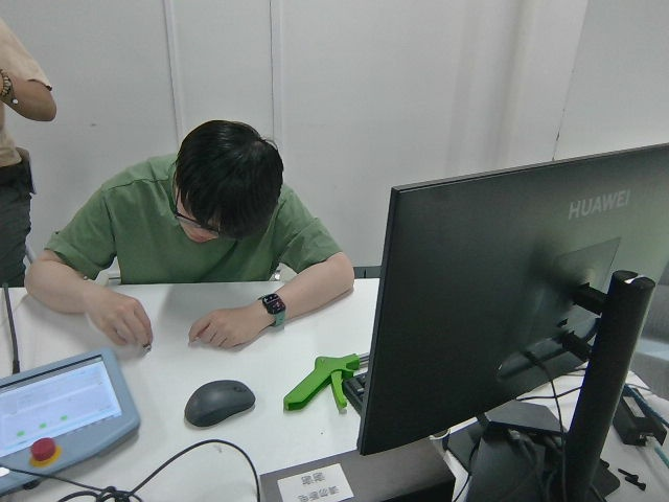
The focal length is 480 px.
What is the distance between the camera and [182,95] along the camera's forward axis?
2.062 m

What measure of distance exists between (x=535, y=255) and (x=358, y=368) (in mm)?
439

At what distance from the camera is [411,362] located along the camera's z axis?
1.590 ft

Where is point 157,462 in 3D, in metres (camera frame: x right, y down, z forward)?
(-0.250, 0.299, 0.676)

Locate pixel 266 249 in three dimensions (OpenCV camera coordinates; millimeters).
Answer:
(-160, 0, 1112)

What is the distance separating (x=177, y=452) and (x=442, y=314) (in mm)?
461

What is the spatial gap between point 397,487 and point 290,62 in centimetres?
185.3

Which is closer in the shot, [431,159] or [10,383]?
[10,383]

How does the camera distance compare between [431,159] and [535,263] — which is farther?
[431,159]

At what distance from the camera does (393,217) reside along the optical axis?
38.6cm

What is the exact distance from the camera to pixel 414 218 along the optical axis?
39.4 cm

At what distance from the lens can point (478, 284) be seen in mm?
472

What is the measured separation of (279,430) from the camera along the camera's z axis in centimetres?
73.4

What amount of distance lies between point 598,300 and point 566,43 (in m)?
1.334

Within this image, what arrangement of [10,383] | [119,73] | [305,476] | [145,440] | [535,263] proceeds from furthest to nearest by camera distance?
[119,73], [10,383], [145,440], [305,476], [535,263]

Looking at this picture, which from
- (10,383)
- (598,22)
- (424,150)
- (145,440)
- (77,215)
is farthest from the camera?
(424,150)

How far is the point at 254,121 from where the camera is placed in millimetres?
2148

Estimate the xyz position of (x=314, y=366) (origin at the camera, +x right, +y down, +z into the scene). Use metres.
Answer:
(-0.039, 0.210, 0.868)

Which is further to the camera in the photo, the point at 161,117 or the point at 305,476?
the point at 161,117

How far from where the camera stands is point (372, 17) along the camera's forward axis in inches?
79.66

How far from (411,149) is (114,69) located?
1332 millimetres

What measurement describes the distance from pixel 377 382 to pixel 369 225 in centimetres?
198.0

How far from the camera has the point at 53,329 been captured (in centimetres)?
93.5
